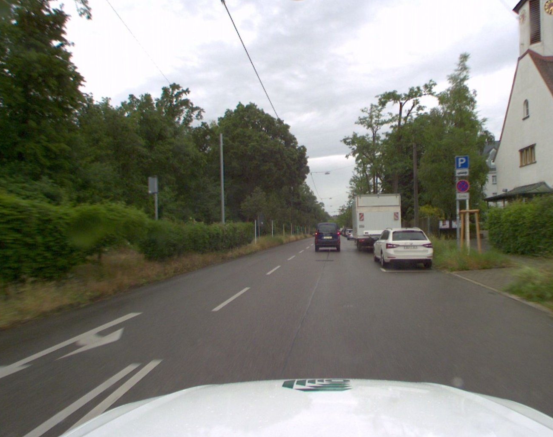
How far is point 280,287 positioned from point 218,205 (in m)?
35.7

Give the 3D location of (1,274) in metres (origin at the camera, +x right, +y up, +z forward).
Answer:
(-4.97, -1.02, 8.02)

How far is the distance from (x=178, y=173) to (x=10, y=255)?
33.2 m

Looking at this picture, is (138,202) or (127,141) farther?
(138,202)

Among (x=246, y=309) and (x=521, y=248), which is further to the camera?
(x=521, y=248)

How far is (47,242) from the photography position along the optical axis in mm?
8983

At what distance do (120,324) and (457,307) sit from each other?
5895 millimetres

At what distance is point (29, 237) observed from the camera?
8.51 meters

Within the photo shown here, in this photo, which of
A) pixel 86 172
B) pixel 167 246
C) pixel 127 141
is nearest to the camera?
pixel 167 246

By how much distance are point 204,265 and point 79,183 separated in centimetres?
729

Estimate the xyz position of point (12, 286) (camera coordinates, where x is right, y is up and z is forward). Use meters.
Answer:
(-4.98, -1.29, 8.34)

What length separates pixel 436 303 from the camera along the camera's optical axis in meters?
7.68

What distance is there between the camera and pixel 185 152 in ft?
124

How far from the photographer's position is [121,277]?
11479 millimetres

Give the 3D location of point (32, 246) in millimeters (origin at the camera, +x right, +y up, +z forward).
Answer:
(-4875, -551, 8801)

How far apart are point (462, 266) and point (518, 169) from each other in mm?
21376

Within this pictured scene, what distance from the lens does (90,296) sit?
9896 millimetres

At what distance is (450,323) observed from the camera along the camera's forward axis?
608 cm

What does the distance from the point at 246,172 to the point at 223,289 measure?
48.6 m

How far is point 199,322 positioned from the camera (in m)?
6.85

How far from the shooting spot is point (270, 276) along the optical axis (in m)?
13.0

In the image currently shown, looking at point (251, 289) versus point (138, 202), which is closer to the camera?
point (251, 289)

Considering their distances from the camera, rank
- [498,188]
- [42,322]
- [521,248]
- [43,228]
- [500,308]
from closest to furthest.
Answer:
[500,308], [42,322], [43,228], [521,248], [498,188]
